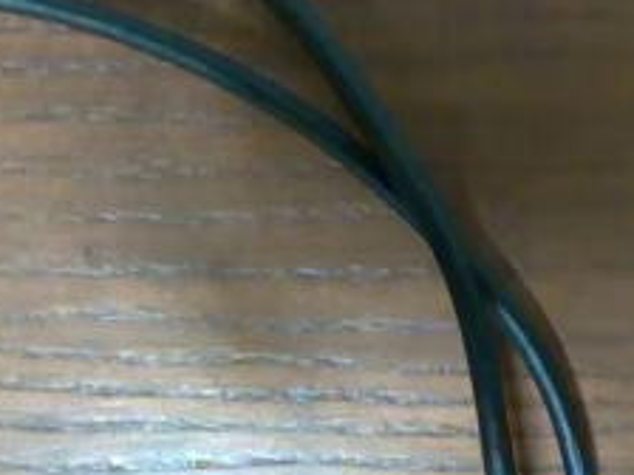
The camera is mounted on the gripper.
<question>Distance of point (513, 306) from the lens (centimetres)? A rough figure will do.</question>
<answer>About 14 centimetres from the camera.</answer>
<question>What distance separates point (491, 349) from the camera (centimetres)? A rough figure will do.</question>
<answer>14 centimetres from the camera.</answer>
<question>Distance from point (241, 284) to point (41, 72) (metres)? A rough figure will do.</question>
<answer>Estimated: 0.04 metres.</answer>
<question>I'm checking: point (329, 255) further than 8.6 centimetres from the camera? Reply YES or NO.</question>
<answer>YES</answer>
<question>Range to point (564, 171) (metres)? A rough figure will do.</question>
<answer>0.14 metres or so.</answer>
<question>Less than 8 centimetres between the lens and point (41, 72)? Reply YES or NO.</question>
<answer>NO</answer>
